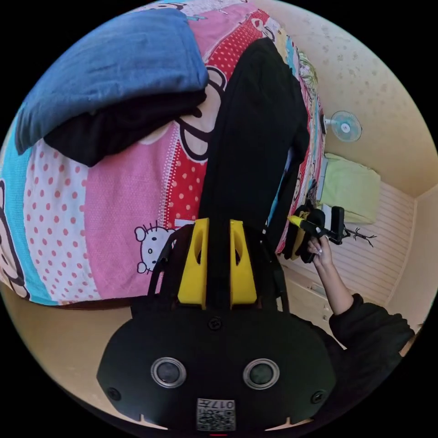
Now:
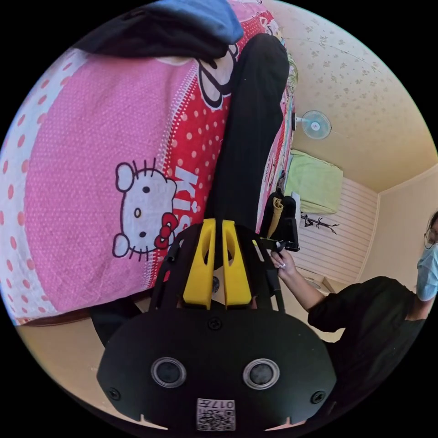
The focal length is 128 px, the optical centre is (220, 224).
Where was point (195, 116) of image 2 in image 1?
[184, 178]
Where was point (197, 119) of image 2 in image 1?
[187, 179]
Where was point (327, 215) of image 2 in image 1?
[364, 225]
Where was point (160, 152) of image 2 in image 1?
[159, 216]
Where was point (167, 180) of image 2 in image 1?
[168, 230]
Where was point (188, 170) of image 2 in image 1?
[185, 219]
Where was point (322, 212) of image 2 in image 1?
[360, 222]
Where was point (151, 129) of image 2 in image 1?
[150, 203]
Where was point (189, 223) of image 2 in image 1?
hidden
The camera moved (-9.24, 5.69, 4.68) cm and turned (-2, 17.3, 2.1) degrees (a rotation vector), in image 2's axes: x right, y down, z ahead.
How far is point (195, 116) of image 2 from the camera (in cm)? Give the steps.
Match in image 1: (184, 178)
Lens distortion: too large to triangulate
Depth: about 12.9 cm
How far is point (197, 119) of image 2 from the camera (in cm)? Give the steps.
Match in image 1: (187, 179)
Lens distortion: too large to triangulate
Depth: about 13.4 cm
